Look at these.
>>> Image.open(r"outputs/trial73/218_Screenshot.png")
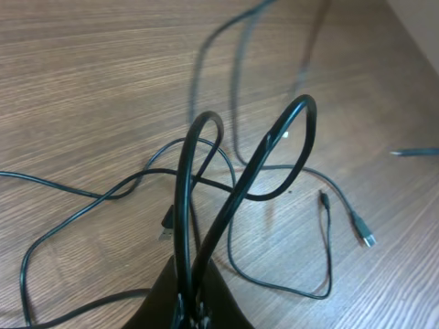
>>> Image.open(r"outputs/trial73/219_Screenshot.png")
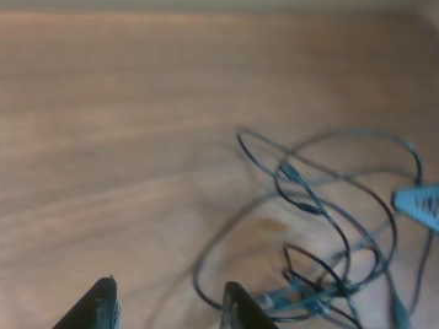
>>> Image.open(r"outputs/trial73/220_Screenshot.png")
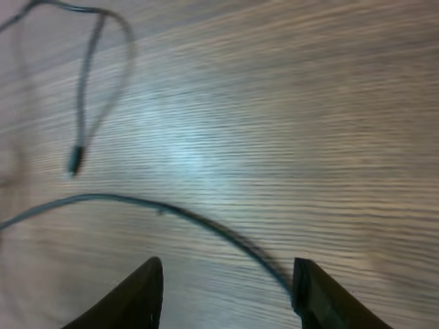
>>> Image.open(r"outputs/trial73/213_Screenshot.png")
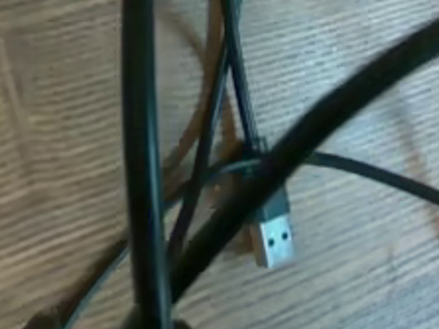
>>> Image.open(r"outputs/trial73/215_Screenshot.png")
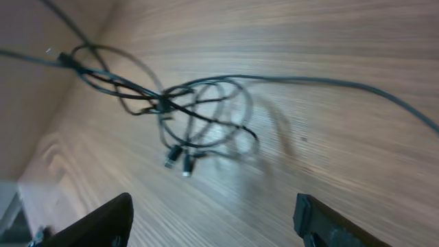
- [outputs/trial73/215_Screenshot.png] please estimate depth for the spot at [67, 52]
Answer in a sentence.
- Measured from the camera, the spot at [67, 52] is 32.3 inches away.
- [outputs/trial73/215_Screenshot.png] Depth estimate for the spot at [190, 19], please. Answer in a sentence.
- Relative to the camera, the spot at [190, 19] sits at a depth of 20.0 inches.
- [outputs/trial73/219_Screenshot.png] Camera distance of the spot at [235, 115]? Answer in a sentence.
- The camera is separated from the spot at [235, 115] by 19.6 inches.
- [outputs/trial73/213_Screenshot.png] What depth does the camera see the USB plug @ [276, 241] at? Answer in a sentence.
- The distance from the camera to the USB plug @ [276, 241] is 7.1 inches.
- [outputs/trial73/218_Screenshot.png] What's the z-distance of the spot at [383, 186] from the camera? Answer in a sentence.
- Along the camera's viewing axis, the spot at [383, 186] is 19.5 inches out.
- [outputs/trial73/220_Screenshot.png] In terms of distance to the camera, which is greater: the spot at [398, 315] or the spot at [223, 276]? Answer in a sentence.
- Out of the spot at [398, 315] and the spot at [223, 276], the one further from the camera is the spot at [223, 276].
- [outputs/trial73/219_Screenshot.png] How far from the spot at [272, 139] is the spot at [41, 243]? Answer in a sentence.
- A string stretched from the spot at [41, 243] to the spot at [272, 139] would measure 11.9 inches.
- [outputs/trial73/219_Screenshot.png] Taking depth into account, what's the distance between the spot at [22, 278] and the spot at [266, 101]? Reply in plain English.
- Straight-line distance, the spot at [22, 278] to the spot at [266, 101]: 14.3 inches.
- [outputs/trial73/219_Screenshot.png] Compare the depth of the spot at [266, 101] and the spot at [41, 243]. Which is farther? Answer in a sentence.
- Between the spot at [266, 101] and the spot at [41, 243], the one lying at greater depth is the spot at [266, 101].
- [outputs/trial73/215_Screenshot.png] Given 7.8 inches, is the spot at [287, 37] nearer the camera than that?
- Nope
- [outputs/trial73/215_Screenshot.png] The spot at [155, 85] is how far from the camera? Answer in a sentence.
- The camera is separated from the spot at [155, 85] by 19.4 inches.
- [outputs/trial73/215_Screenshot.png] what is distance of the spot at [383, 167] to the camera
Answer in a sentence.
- The camera is separated from the spot at [383, 167] by 8.2 inches.
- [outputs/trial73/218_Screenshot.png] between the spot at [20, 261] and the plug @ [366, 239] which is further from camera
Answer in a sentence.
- Of the spot at [20, 261] and the plug @ [366, 239], the more distant from the viewpoint is the plug @ [366, 239].
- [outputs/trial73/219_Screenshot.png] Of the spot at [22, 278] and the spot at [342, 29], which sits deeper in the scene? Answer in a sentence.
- Out of the spot at [22, 278] and the spot at [342, 29], the one further from the camera is the spot at [342, 29].
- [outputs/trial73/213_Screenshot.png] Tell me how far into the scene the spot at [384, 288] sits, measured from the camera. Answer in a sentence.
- From the look of it, the spot at [384, 288] is 8.3 inches from the camera.
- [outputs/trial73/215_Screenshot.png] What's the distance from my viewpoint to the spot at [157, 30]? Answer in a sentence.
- The spot at [157, 30] is at a depth of 22.9 inches.
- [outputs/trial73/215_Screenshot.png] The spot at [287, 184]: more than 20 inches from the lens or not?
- Nope
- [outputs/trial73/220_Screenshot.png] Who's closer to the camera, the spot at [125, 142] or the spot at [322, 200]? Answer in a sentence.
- Of the spot at [125, 142] and the spot at [322, 200], the shallower in depth is the spot at [322, 200].
